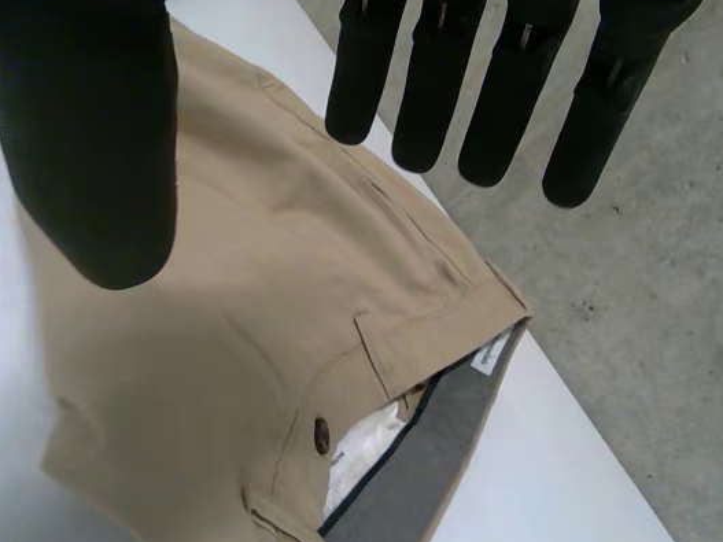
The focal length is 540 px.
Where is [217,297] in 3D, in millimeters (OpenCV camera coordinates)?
(-77, 14, 290)

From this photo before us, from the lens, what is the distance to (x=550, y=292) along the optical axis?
0.66 metres

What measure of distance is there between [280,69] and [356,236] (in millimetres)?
329

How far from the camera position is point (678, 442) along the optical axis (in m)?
0.59

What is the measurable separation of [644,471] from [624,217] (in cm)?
28.8

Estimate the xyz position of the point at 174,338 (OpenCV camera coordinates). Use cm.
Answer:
(-8.8, 3.2, 25.8)

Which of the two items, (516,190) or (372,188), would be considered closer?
(372,188)

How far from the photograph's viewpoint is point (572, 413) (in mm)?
606

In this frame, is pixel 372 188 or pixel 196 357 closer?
pixel 196 357

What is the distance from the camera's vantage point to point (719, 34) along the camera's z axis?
0.54 metres

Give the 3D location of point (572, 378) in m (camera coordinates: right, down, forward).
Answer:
(0.252, 0.128, 0.645)

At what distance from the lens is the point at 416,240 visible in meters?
0.42

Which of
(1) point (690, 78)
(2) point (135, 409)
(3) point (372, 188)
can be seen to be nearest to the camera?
(2) point (135, 409)

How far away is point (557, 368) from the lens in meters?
0.65

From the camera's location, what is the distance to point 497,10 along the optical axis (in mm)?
673

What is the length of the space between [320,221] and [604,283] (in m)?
0.39

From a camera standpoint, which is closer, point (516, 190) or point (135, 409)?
point (135, 409)

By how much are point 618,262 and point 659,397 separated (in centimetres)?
15.5

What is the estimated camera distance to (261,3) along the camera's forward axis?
0.73 m

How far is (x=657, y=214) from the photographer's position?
1.923 ft

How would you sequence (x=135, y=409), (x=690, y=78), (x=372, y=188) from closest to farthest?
(x=135, y=409)
(x=372, y=188)
(x=690, y=78)

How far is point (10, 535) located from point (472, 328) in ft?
1.00

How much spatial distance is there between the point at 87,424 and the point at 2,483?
3.3cm
